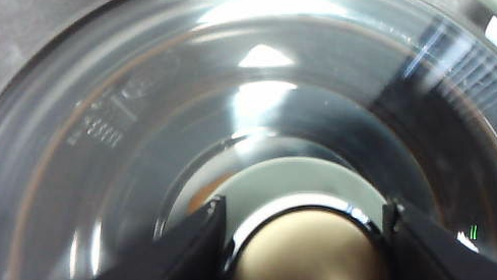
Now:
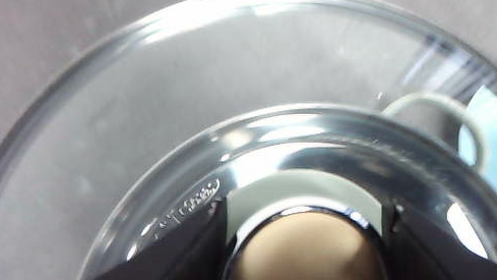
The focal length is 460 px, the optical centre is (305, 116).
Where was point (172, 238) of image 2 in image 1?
on the gripper
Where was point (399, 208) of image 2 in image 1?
on the gripper
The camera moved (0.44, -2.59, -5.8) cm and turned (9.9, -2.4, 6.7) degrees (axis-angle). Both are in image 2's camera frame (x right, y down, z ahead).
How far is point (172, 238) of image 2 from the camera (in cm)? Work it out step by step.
Match in image 1: it moves with the camera, so can't triangulate
Depth by eye ≈ 10.3 cm
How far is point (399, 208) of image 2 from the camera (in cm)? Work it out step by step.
Match in image 1: it moves with the camera, so can't triangulate
Depth by eye ≈ 12.1 cm
